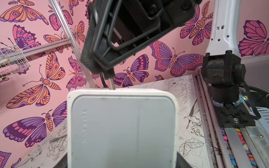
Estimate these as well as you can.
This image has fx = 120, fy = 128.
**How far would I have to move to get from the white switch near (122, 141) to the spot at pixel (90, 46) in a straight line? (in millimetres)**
62 millimetres

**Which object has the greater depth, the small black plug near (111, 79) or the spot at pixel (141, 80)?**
The spot at pixel (141, 80)

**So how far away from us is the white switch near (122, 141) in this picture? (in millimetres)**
75 millimetres

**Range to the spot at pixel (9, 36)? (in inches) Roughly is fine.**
21 inches

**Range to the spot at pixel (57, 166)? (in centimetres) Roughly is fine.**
7 centimetres

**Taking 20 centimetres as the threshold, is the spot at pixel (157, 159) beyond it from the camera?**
No

